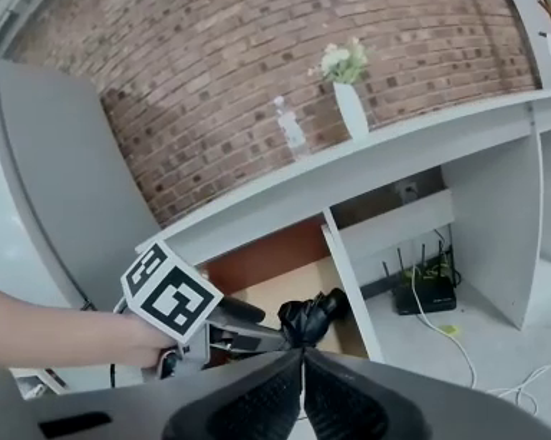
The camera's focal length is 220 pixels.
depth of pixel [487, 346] About 426 millimeters
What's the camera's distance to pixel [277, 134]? About 830 millimeters
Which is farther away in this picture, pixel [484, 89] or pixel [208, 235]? Pixel [484, 89]
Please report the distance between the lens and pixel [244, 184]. About 895 millimeters
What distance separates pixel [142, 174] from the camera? About 913 millimeters
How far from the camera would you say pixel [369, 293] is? About 927 millimeters
